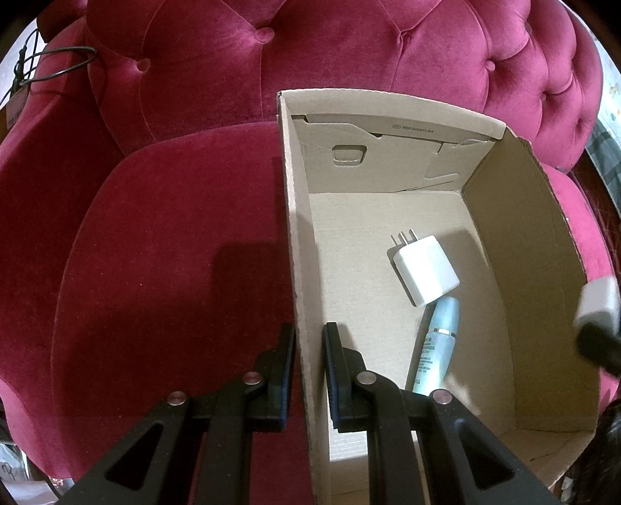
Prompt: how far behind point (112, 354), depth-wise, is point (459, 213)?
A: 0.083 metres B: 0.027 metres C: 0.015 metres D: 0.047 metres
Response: A: 0.083 metres

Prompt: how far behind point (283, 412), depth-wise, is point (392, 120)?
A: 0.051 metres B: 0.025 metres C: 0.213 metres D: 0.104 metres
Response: D: 0.104 metres

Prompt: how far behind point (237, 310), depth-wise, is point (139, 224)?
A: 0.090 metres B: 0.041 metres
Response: B: 0.041 metres

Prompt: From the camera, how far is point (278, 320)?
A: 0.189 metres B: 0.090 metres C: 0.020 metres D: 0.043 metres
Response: A: 0.189 metres

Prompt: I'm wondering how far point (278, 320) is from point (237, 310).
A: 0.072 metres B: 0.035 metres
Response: B: 0.035 metres

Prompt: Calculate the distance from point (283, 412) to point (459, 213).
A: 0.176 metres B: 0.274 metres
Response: B: 0.274 metres

